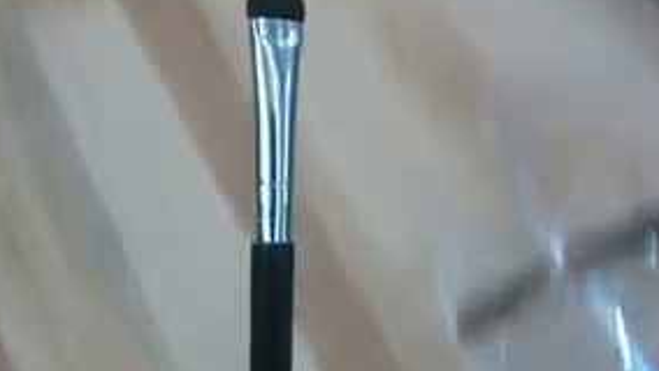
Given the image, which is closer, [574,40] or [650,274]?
[650,274]

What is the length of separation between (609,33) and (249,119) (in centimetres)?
16.3

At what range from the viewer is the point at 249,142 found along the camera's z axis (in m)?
0.301

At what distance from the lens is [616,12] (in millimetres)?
368

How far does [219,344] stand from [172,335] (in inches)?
0.64

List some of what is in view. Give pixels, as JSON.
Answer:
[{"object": "slim brush", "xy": [272, 137]}]

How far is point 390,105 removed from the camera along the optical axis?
12.64 inches

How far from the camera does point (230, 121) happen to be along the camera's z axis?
1.005 ft

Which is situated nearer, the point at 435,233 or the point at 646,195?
the point at 435,233

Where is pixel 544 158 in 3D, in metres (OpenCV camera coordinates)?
(0.081, -0.009, 0.314)

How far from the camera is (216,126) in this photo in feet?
0.997

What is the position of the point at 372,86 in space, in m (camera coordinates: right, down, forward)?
(0.016, -0.040, 0.326)

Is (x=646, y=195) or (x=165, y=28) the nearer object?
(x=646, y=195)

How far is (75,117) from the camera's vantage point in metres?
0.298

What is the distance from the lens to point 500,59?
34.3 centimetres

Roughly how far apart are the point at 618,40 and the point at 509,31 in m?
0.046

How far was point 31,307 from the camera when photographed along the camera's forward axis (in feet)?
0.811

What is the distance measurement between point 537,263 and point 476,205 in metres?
0.031
